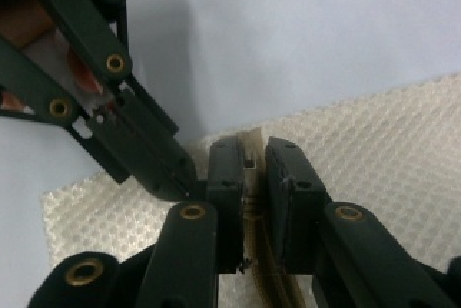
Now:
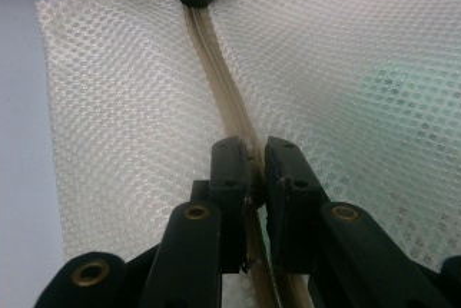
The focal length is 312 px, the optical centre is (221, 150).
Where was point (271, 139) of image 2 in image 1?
on the gripper
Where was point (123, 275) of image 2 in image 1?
on the gripper
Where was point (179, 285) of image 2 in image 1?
on the gripper
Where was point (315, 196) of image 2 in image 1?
on the gripper
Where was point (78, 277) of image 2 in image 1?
on the gripper
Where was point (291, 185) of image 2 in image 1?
on the gripper
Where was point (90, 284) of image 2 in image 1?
on the gripper
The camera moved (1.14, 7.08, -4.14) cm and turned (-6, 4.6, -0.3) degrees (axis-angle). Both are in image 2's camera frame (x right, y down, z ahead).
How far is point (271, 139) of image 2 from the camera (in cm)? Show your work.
Same point in image 1: it moves with the camera, so can't triangulate
Depth ~ 9.8 cm
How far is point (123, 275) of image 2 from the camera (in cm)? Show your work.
Same point in image 1: it moves with the camera, so can't triangulate
Depth ~ 5.8 cm
